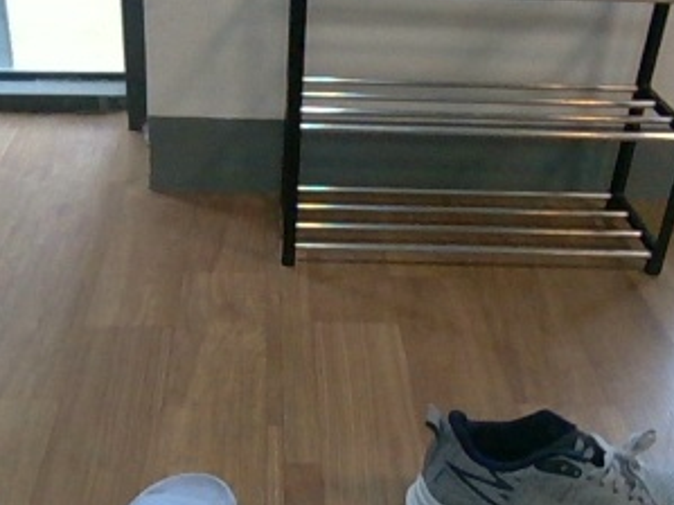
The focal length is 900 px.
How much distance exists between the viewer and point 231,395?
35.85 inches

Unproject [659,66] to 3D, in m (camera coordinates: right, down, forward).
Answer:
(0.457, -0.263, 1.340)

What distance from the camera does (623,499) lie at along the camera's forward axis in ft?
2.476

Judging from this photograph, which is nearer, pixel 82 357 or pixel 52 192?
pixel 82 357

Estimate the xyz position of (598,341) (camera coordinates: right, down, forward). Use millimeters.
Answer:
(294, 102, 1036)

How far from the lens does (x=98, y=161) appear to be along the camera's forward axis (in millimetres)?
1451

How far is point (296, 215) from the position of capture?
1.236 m

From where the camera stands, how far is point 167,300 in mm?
1076

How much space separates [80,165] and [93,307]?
1.495ft

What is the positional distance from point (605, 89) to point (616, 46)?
0.061 m

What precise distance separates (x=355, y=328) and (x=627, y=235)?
46.5 centimetres

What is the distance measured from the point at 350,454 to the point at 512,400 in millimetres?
194

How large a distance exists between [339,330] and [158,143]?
487 millimetres

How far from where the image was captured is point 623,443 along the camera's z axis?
2.895 ft

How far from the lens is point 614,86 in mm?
1351

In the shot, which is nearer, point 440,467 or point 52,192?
point 440,467

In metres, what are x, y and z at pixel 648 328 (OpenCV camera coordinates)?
(0.359, 0.089, 1.066)

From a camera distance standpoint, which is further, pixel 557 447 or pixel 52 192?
pixel 52 192

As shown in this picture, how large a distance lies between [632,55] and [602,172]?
0.177m

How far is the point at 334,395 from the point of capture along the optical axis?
92.0 centimetres

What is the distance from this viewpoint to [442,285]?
1.138 metres
